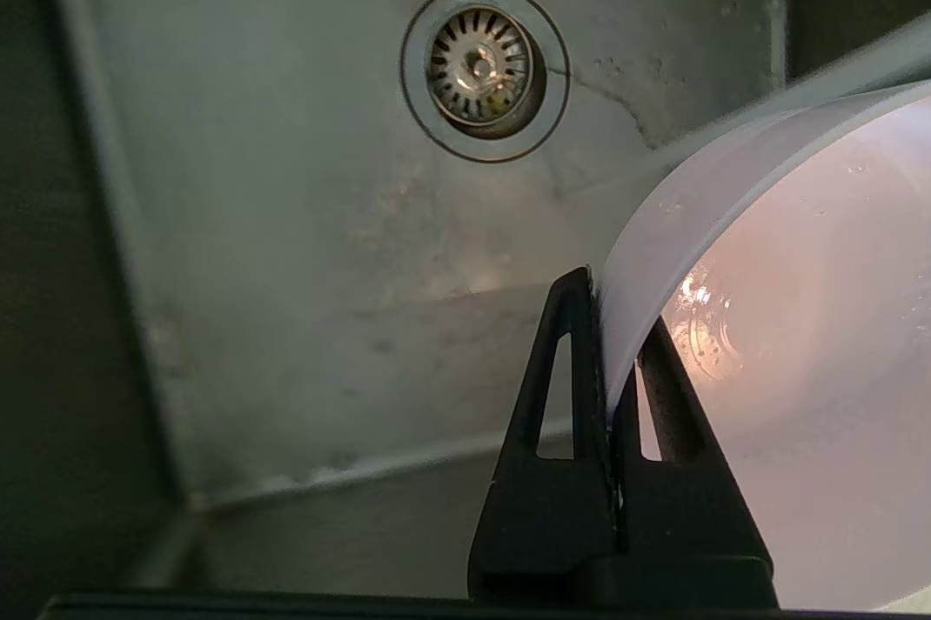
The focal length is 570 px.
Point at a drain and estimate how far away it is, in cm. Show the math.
Location: (486, 99)
Endpoints: (402, 77), (567, 77)
Size in pixels = 567 - 402 = 165 px
Actual size: about 11.9 cm
Depth = focal length * actual size / size in pixels = 570 * 11.9 / 165 = 41.1 cm
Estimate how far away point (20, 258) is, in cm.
24.8
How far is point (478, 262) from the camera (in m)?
0.425
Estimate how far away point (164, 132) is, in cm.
34.2
